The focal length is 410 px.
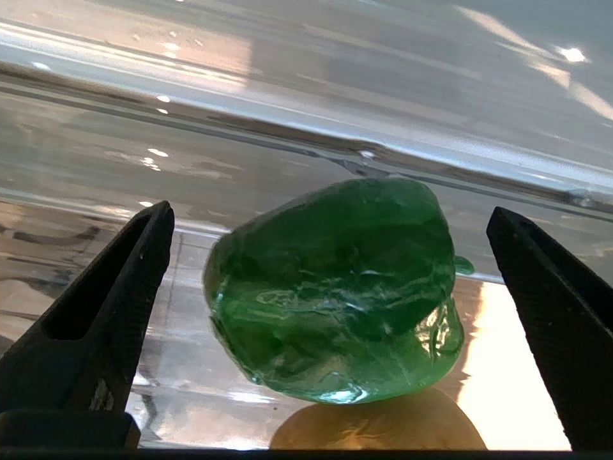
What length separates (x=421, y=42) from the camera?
21.8 centimetres

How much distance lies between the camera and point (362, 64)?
0.214m

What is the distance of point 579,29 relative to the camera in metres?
0.235

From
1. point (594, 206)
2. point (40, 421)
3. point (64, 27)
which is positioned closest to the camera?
point (40, 421)

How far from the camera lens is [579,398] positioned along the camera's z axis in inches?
3.46

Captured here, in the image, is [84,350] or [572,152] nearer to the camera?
[84,350]

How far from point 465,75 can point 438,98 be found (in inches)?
0.73

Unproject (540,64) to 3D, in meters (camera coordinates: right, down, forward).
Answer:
(0.132, -0.093, 0.234)

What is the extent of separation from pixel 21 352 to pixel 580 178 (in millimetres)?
300

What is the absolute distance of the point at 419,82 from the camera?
8.77 inches

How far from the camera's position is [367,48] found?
0.697 ft

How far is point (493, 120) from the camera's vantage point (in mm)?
238

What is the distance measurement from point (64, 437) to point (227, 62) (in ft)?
0.616

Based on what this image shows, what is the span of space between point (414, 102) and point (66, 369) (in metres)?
0.210

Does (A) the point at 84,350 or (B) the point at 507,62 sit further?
(B) the point at 507,62

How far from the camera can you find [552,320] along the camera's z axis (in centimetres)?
9.8

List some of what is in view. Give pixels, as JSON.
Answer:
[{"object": "glossy dark-green bell pepper", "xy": [336, 294]}]

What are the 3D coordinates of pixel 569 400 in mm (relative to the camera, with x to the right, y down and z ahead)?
(58, 37, 91)
